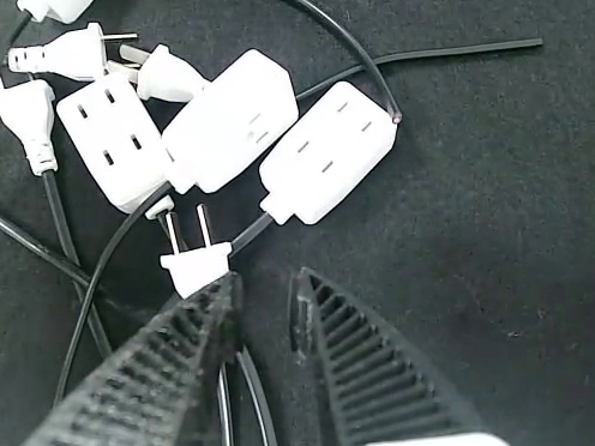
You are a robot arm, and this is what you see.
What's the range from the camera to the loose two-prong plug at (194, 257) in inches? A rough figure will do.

8 in

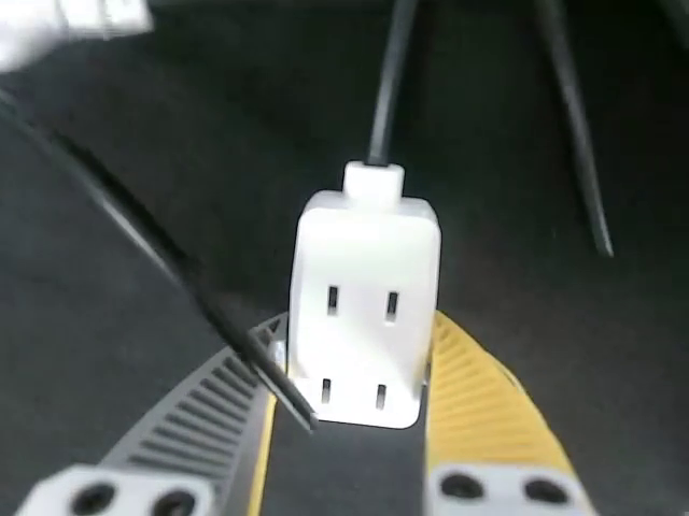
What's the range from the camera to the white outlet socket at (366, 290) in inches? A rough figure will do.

4 in

